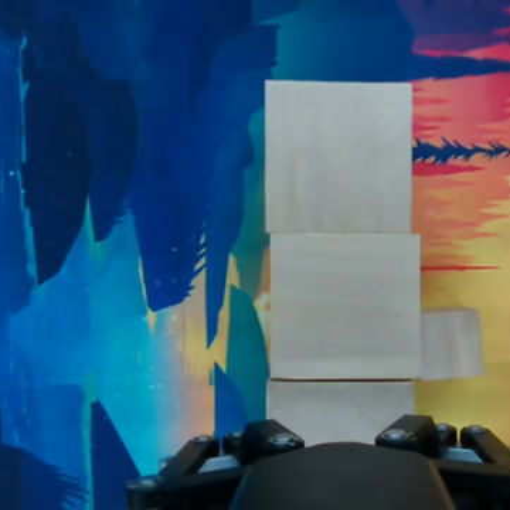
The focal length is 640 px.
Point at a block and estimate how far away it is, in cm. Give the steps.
Location: (336, 122)
Opposite edges: (338, 82), (338, 233)
Apparent size = 233 - 82 = 151 px
Actual size ≈ 5.9 cm
Depth = focal length × actual size / apparent size = 640 × 5.9 / 151 = 25.0 cm
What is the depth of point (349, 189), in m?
0.255
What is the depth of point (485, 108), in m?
0.316
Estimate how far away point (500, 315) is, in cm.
31.7
